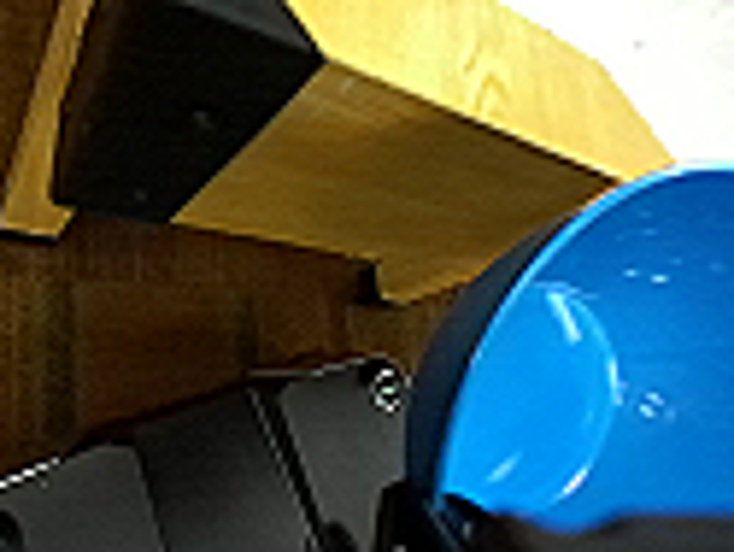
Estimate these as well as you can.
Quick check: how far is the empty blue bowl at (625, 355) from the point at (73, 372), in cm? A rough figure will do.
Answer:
79
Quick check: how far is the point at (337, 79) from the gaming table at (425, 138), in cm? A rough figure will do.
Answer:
12
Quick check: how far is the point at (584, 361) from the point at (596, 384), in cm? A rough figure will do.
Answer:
1
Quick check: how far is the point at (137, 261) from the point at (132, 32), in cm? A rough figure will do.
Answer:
71
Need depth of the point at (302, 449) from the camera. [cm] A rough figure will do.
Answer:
69
